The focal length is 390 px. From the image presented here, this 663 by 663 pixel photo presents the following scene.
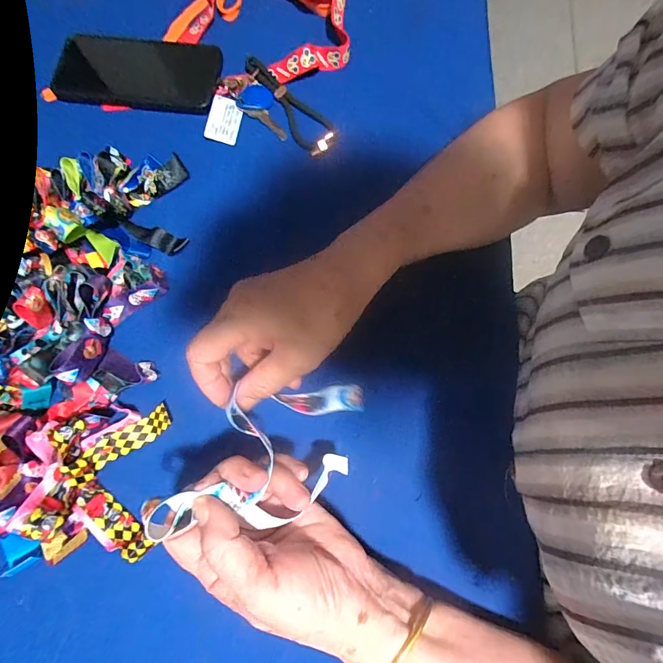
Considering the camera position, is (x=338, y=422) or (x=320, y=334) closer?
(x=320, y=334)

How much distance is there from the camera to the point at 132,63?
40.8 centimetres

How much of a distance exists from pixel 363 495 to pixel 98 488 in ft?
0.691

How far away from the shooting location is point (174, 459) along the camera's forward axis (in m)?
0.320

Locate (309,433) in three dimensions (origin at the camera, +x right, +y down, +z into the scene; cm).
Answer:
(-1.8, 8.4, 32.4)

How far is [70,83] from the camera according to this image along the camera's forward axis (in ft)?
1.317

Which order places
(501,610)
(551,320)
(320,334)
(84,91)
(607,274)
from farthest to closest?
(84,91)
(501,610)
(320,334)
(551,320)
(607,274)

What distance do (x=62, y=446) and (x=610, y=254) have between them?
360 millimetres

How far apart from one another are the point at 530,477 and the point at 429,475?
121mm

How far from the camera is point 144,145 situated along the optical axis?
401 millimetres

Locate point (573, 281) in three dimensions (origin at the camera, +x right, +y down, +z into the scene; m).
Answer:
(0.126, -0.026, 0.205)

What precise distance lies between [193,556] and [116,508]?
11.4 cm

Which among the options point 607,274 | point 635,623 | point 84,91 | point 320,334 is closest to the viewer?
point 635,623

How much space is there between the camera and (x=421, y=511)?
12.22 inches

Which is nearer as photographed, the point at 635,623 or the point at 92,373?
the point at 635,623

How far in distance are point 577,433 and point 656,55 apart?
0.204 metres

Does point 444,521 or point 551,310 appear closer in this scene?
point 551,310

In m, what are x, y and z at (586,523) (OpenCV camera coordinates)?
(0.111, 0.084, 0.171)

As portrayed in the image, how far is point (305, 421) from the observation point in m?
0.328

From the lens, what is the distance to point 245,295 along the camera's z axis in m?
0.253

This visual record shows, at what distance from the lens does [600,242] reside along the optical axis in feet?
0.644

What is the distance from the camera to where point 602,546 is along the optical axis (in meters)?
0.163

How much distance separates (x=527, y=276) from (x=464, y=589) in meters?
1.114
